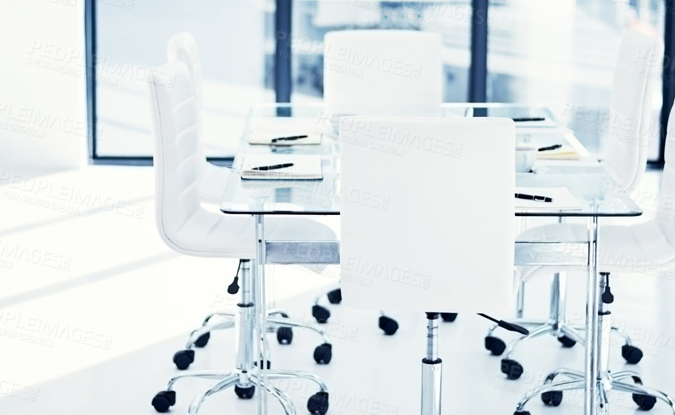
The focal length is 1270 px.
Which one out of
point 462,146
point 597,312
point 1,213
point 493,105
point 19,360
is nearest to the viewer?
point 462,146

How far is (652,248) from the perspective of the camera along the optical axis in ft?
13.0

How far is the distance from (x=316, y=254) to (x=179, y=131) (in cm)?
74

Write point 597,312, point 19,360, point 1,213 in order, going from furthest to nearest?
point 1,213, point 19,360, point 597,312

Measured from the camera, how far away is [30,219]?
22.5 ft

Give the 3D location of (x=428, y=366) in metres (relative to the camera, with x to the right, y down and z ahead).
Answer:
(0.26, 0.45, 3.60)

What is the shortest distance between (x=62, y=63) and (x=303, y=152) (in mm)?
3988

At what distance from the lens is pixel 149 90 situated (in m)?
3.94

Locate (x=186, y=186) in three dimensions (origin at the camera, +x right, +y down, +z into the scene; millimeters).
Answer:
(-502, -68, 4223)

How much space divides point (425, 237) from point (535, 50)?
5188 mm

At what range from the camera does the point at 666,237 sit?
13.2 feet

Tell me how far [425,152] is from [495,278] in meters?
0.40

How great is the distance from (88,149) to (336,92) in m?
3.00

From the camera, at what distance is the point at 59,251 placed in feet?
20.4

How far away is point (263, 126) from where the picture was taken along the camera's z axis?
5011 mm

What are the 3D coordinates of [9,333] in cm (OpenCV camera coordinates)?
(-129, 50, 501)

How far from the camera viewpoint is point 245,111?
8303mm

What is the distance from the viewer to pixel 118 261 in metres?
6.05

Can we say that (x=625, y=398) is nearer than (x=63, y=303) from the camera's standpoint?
Yes

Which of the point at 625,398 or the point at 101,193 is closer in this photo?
the point at 625,398

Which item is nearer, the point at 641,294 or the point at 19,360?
the point at 19,360

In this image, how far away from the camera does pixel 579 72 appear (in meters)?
8.32

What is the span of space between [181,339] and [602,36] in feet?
14.4
